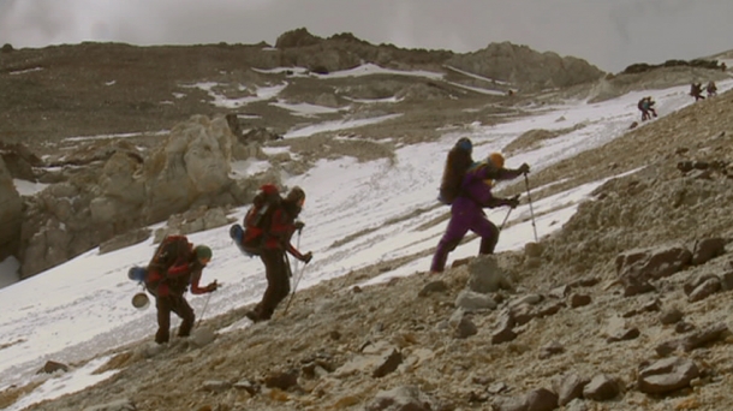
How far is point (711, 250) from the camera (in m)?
5.430
